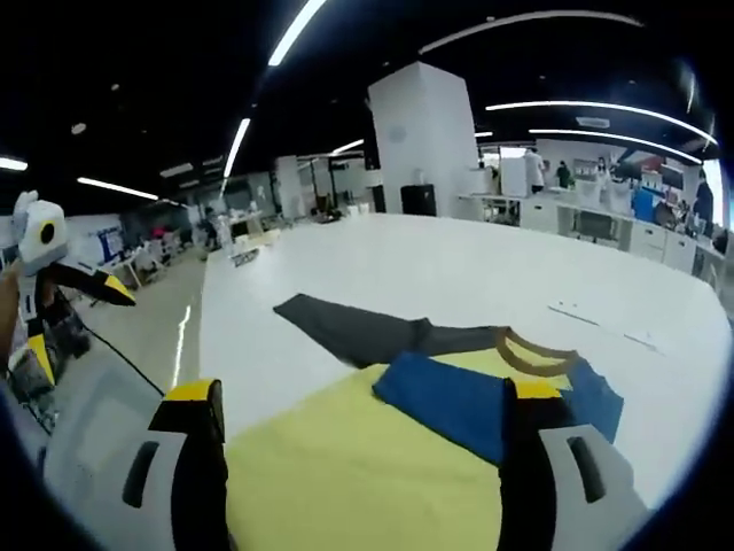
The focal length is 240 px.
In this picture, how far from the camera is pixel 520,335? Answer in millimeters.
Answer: Close to 316 mm.
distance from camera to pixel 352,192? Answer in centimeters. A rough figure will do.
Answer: Approximately 628 cm.
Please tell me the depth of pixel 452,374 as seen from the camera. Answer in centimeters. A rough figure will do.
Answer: 28 cm or so.
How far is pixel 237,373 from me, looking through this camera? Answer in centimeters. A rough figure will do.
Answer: The camera is 33 cm from pixel 237,373.
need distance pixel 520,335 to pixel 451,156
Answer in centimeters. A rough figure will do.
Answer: Straight line: 293 cm.
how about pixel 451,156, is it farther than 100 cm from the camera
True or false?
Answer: True.
